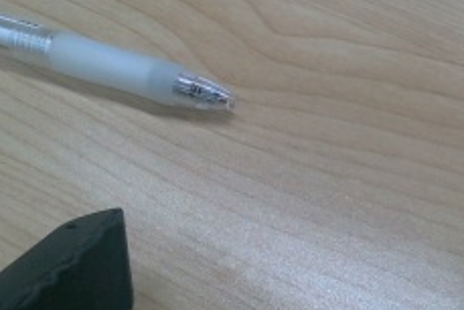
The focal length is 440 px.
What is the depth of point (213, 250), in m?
0.11
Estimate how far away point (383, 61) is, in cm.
13.3
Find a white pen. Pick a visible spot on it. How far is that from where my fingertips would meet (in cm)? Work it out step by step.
Where the fingertips would meet: at (325, 227), depth ≈ 11.2 cm
White pen: at (65, 53), depth ≈ 12.3 cm
Forward = object depth - fingertip depth = 12.3 - 11.2 = 1.1 cm
Right of the fingertips ≈ -7.2 cm
Down from the fingertips ≈ -4.8 cm
Total distance = √(forward² + right² + down²) = √(1.1² + (-7.2)² + (-4.8)²) = 8.7 cm
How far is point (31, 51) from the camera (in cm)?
12.6
